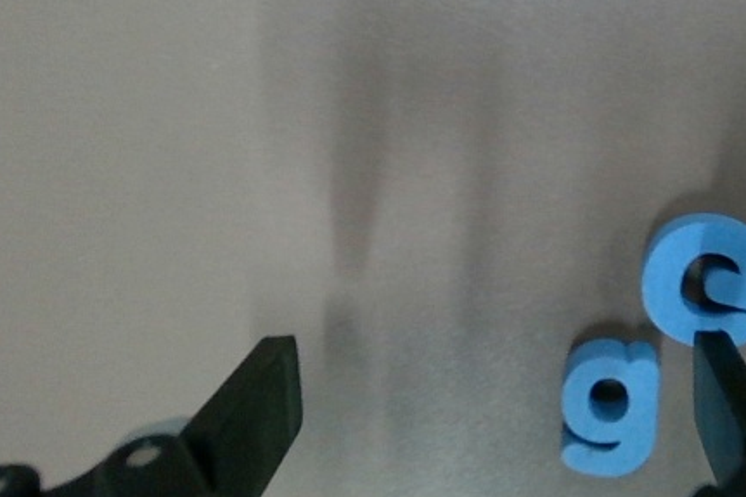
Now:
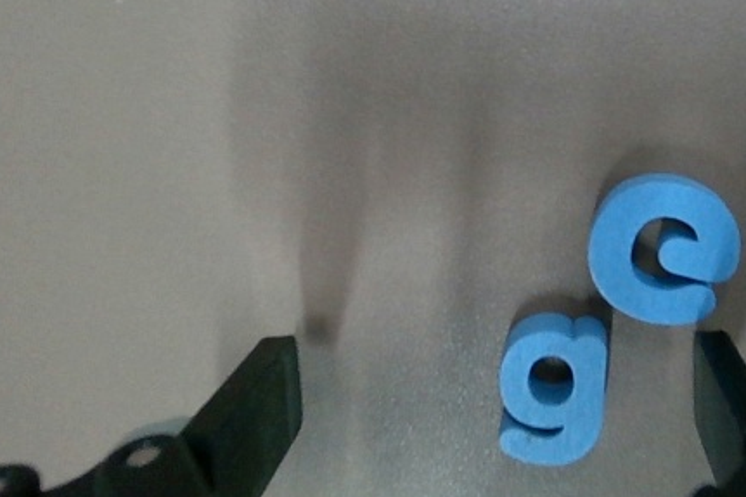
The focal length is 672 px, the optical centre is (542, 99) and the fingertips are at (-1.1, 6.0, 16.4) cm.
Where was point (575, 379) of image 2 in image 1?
[630, 398]
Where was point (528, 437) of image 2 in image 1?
[589, 451]
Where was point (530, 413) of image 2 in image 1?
[590, 429]
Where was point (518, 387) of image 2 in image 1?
[579, 406]
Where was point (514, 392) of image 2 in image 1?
[576, 411]
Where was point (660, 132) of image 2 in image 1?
[702, 176]
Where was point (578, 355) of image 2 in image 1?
[634, 377]
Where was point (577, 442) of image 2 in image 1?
[632, 455]
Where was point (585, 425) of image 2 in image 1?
[640, 440]
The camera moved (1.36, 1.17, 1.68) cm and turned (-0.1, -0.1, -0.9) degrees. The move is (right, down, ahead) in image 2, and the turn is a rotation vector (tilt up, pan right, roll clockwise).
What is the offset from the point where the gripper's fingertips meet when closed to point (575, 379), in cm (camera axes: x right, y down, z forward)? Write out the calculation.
In image 1: (630, 398)
Lens distortion: small
With the camera's turn undone = (630, 398) rotated by (0.1, 0.1, 0.9) degrees = (626, 398)
Shift in x = 626 - 575 = 51 px
Pixels from centre = 626 - 542 = 84 px
Depth = (focal length · move right - pixels from centre · move ahead) / shift = (672 · 1.36 - 84 · 1.68) / 51 = (913.92 - 141.12) / 51 = 772.8 / 51 = 15.2 cm
Right of the camera = (x - centre x) · depth / focal length = (575 - 542) · 15.2 / 672 = 0.7 cm
Down from the camera = (y - centre y) · depth / focal length = (379 - 99) · 15.2 / 672 = 6.3 cm
From the fingertips = (right, down, depth) - fingertips = (0.7, 6.3, 15.2) - (-1.1, 6.0, 16.4) = (1.8, 0.3, -1.2) cm
If I closed now, would that point be between the fingertips? yes
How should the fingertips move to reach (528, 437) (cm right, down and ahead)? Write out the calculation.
In image 1: (589, 451)
Lens distortion: small
With the camera's turn undone = (589, 451) rotated by (0.1, 0.1, 0.9) degrees = (585, 450)
Shift in x = 585 - 528 = 57 px
Pixels from centre = 585 - 542 = 43 px
Depth = (focal length · move right - pixels from centre · move ahead) / shift = (672 · 1.36 - 43 · 1.68) / 57 = (913.92 - 72.24) / 57 = 841.68 / 57 = 14.8 cm
Right of the camera = (x - centre x) · depth / focal length = (528 - 542) · 14.8 / 672 = -0.3 cm
Down from the camera = (y - centre y) · depth / focal length = (437 - 99) · 14.8 / 672 = 7.4 cm
From the fingertips = (right, down, depth) - fingertips = (-0.3, 7.4, 14.8) - (-1.1, 6.0, 16.4) = (0.8, 1.4, -1.6) cm
If I closed now, would that point be between the fingertips? maybe
